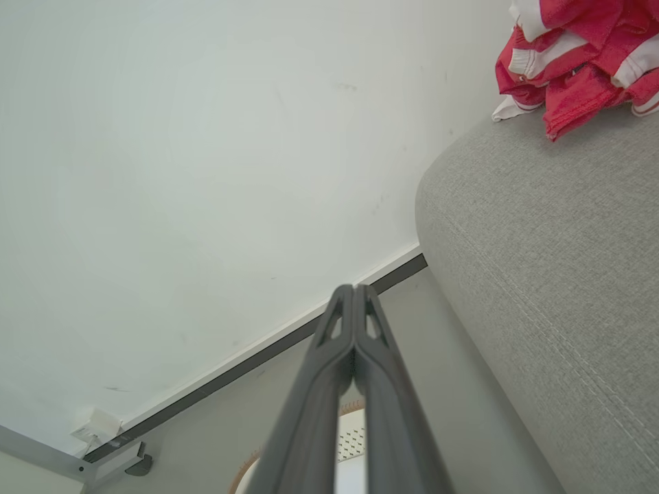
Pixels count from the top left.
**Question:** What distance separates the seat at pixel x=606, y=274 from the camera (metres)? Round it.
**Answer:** 0.18m

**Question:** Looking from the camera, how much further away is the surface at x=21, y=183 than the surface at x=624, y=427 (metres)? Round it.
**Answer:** 0.49m

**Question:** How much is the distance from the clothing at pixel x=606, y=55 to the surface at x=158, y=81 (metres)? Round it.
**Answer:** 0.60m

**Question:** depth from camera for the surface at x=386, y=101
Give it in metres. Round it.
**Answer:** 0.62m

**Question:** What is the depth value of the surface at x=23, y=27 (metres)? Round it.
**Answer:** 0.53m

